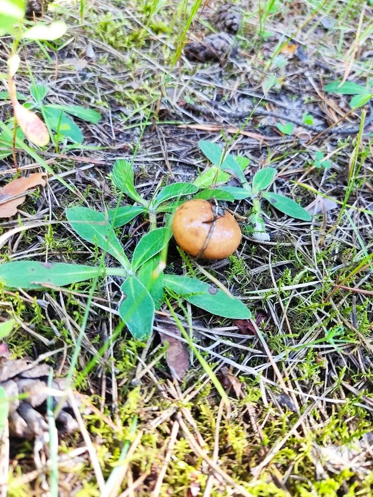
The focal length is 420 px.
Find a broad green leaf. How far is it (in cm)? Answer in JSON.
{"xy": [206, 296], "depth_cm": 21.4}
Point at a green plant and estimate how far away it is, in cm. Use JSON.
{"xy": [248, 188], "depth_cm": 26.4}
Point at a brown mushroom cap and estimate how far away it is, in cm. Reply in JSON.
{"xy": [200, 228], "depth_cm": 21.6}
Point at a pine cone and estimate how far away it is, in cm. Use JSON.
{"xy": [210, 48], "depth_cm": 34.0}
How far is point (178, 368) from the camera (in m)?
0.197
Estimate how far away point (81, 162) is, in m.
0.261
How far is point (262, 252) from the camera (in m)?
0.245
